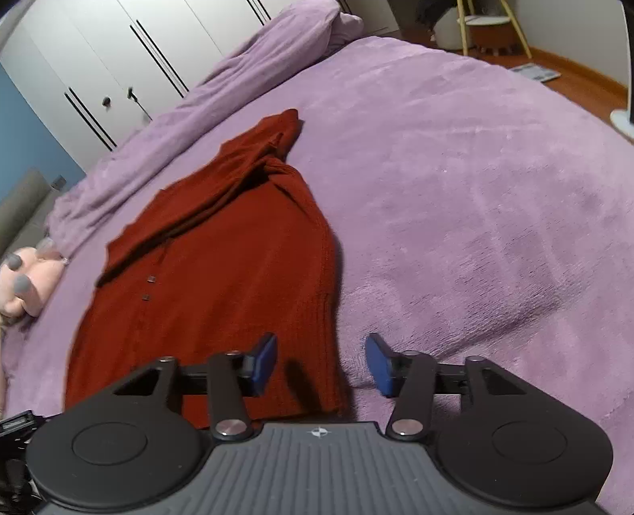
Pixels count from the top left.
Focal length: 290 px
the cover at (476,198) vs the rolled purple blanket at (220,98) closest = The cover.
pixel (197,229) vs pixel (310,306) closest = Pixel (310,306).
pixel (332,272) vs pixel (491,89) closest = Pixel (332,272).
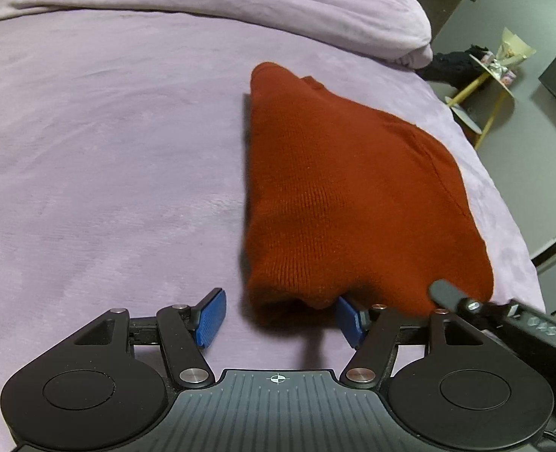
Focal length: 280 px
pixel (56,183) vs pixel (95,363) closest = Pixel (95,363).
pixel (208,334) vs pixel (85,245) closest = Pixel (208,334).
the folded sweater at (336,202) vs pixel (90,432) closest = Pixel (90,432).
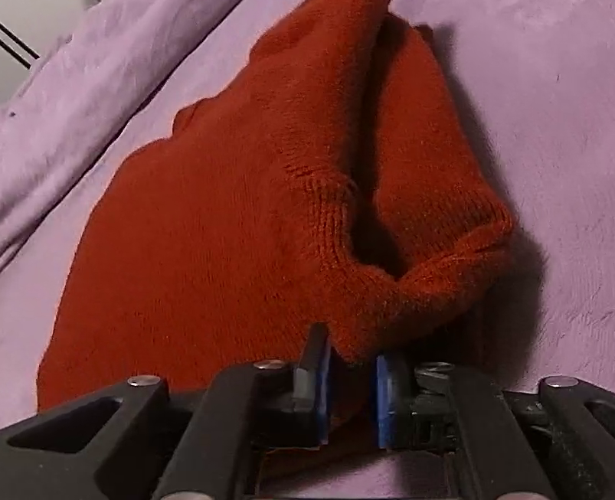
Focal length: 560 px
pixel (470,426) vs pixel (33,50) closest = Pixel (470,426).
pixel (507,420) vs pixel (563,135) closest = Pixel (507,420).
pixel (448,58) vs pixel (469,230) closest = Pixel (469,230).
